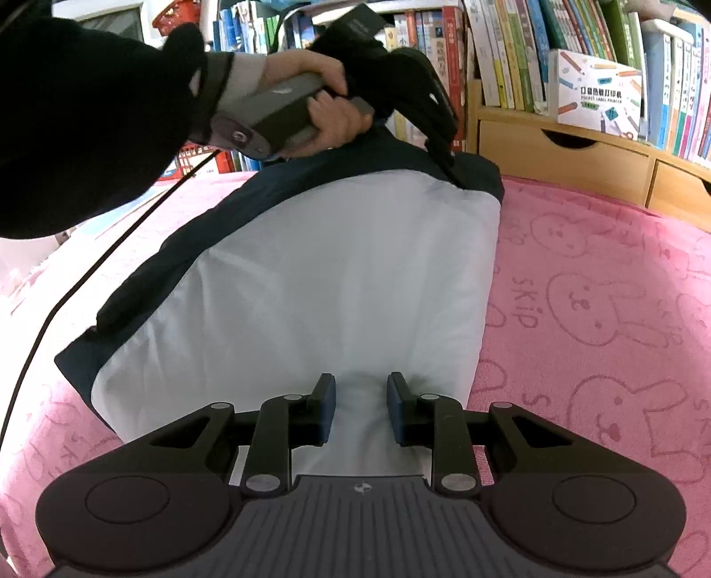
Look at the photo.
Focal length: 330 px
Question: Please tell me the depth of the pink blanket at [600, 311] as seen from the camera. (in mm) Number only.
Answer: 192

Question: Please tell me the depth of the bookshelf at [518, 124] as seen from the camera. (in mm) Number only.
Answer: 315

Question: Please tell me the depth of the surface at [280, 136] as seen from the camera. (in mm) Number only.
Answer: 189

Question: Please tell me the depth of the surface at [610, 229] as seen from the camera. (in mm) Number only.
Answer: 264

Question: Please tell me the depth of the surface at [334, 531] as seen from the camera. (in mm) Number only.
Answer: 45

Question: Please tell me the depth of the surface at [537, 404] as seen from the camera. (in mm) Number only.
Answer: 152

